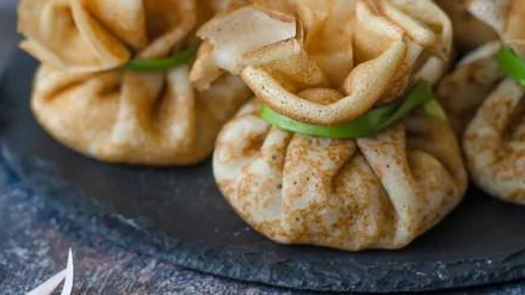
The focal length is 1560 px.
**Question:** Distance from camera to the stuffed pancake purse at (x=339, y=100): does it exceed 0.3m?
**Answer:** yes

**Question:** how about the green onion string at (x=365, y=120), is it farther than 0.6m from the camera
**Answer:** no

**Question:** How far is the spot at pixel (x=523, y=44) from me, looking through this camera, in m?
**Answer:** 0.447m

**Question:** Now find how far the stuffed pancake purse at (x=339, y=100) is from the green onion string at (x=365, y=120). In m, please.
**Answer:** 0.021m

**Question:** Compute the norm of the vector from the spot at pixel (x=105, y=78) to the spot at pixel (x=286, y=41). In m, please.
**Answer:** 0.081m

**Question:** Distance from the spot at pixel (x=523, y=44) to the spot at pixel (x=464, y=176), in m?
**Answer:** 0.042m

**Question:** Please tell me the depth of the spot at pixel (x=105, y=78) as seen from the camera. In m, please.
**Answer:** 0.481m

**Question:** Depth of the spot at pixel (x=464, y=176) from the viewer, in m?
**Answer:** 0.454m

